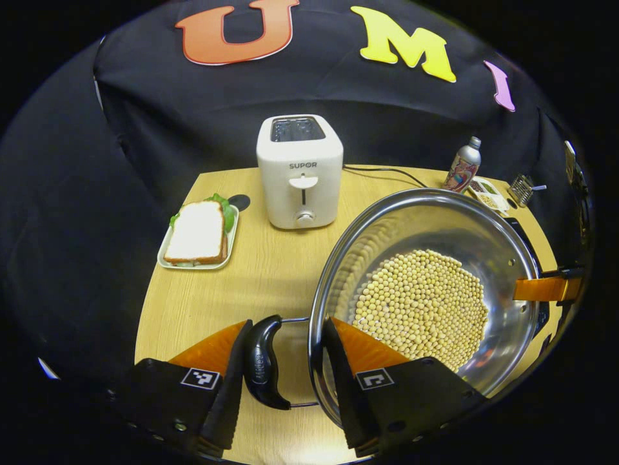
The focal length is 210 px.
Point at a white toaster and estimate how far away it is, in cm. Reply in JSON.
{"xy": [300, 171], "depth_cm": 24.1}
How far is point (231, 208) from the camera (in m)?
0.350
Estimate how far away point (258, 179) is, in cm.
44.9
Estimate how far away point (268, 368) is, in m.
0.087
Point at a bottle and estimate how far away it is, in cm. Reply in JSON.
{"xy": [462, 165], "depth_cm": 30.6}
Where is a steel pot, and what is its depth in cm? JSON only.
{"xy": [425, 294], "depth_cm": 15.9}
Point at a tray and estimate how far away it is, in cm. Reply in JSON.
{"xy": [213, 266], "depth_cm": 27.9}
